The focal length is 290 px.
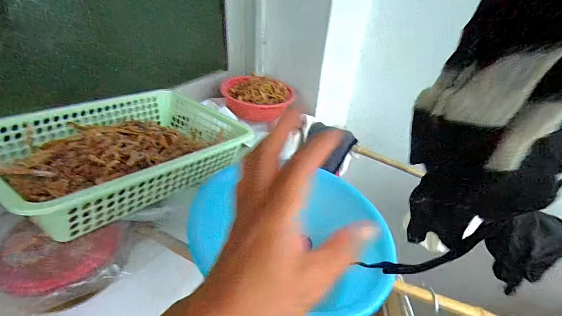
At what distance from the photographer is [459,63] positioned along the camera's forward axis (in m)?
0.177

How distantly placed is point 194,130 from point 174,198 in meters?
0.197

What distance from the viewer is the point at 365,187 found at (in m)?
0.684

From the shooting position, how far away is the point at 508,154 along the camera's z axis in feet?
0.562

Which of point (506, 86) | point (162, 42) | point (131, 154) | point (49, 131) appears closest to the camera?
point (506, 86)

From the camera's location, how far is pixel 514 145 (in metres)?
0.169

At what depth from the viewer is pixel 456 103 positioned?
173 millimetres

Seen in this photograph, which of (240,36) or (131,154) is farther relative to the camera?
(240,36)

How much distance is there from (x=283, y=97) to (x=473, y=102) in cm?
53.7

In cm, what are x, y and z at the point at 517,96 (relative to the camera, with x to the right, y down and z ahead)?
(12.8, -3.3, 15.8)

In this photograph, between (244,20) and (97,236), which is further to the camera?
(244,20)

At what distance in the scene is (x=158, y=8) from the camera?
0.589 m

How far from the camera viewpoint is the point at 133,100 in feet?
1.854

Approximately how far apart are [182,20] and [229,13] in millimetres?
112

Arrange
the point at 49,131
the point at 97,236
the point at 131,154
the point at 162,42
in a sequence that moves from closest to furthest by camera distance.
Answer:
the point at 97,236, the point at 131,154, the point at 49,131, the point at 162,42

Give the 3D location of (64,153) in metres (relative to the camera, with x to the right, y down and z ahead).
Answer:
(-0.307, -0.006, 0.415)

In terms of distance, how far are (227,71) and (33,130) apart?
423 millimetres

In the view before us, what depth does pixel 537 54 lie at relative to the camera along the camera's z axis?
0.148 meters

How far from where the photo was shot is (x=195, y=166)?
447 millimetres

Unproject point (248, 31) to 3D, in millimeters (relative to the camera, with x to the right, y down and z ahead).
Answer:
(-78, -308, 713)

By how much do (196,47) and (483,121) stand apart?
2.111 ft

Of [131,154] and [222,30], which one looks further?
[222,30]

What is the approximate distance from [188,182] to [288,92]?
1.143ft
